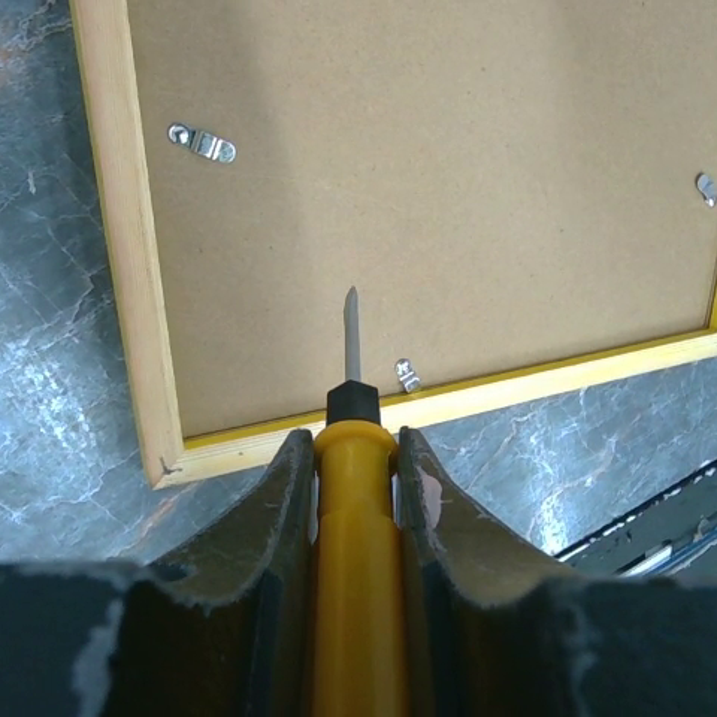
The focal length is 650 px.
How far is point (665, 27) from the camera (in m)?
0.298
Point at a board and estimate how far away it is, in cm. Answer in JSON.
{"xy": [480, 141], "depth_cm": 27.6}
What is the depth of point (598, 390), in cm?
37.5
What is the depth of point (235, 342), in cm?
26.7
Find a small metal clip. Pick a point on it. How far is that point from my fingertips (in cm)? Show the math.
Where the fingertips would meet: at (357, 441), depth ≈ 14.9 cm
Small metal clip: at (208, 145), depth ≈ 23.4 cm
Ahead = object depth − fingertip depth = 23.4 − 14.9 = 8.5 cm
Right of the fingertips ≈ -5.5 cm
Down from the fingertips ≈ -9.7 cm
Straight-line distance = √(ahead² + right² + down²) = √(8.5² + (-5.5)² + (-9.7)²) = 14.0 cm
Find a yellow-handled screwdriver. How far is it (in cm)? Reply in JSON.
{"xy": [362, 657], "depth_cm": 8.7}
